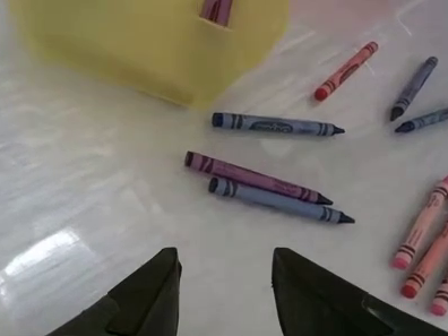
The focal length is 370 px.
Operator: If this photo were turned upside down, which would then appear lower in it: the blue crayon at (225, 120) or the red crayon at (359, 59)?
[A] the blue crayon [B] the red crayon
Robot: B
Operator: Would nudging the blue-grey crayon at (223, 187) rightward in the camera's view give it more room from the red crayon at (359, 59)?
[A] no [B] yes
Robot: A
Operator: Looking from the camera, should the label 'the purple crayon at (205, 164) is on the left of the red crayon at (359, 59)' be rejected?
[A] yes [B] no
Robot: B
